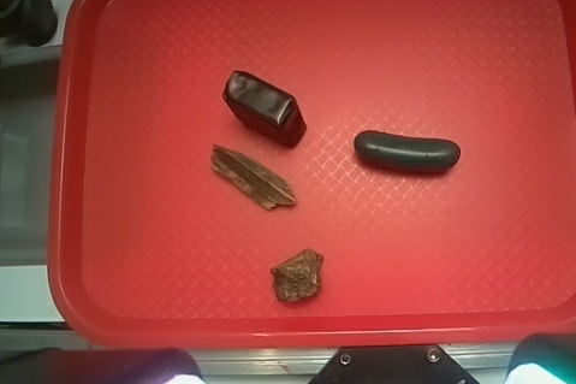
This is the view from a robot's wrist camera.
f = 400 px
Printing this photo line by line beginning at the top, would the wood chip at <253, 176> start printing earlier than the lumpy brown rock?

yes

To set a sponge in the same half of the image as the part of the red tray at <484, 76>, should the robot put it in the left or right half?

right

